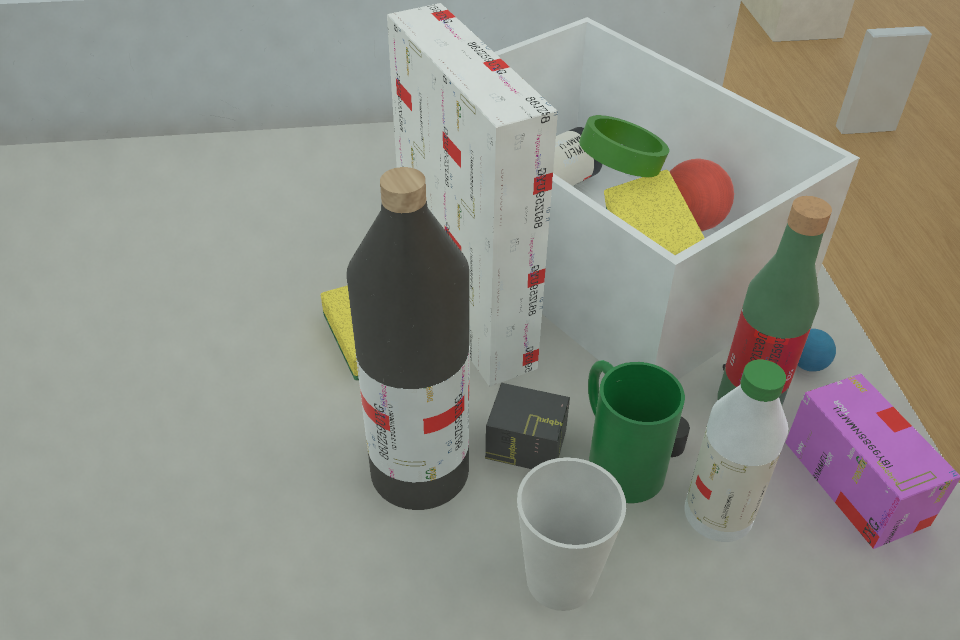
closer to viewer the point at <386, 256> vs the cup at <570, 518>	The point at <386, 256>
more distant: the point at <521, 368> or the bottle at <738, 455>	The point at <521, 368>
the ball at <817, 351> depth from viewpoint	34.2 inches
